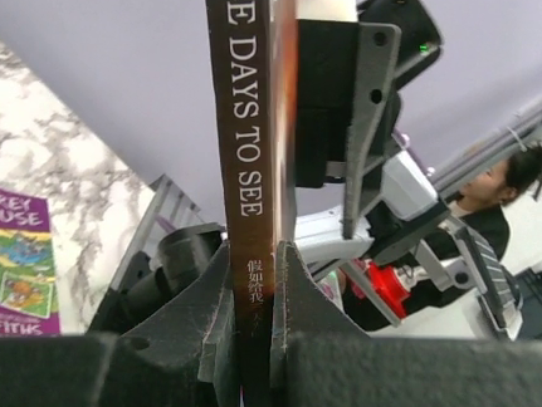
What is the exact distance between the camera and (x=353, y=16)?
285 millimetres

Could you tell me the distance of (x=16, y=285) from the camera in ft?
1.292

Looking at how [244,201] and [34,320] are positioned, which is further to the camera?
[34,320]

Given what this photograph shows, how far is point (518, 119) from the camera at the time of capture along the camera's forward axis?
775 millimetres

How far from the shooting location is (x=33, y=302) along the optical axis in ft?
1.283

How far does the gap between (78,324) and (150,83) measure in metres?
0.404

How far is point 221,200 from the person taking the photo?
88.9 centimetres

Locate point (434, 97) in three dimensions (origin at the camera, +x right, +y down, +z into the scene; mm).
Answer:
(262, -170, 777)

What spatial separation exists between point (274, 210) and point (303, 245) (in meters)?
0.485

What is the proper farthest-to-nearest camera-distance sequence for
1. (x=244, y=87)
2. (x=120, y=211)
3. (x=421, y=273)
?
(x=421, y=273) > (x=120, y=211) > (x=244, y=87)

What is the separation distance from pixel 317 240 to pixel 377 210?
0.101 m

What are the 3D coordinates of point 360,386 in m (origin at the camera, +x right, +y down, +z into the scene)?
(0.006, 0.012, 0.032)

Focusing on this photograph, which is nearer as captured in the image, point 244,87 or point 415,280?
point 244,87

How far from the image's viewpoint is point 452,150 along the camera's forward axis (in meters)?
0.827

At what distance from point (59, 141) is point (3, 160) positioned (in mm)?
120

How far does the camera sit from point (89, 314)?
552mm

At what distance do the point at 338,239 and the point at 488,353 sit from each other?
569 mm

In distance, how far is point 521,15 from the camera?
27.91 inches

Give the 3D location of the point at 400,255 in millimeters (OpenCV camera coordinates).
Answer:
(173, 70, 657)

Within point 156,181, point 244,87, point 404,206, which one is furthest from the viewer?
point 156,181

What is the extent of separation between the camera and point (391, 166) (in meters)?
0.515

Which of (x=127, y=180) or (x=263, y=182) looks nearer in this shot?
(x=263, y=182)

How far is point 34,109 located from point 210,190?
1.029 feet
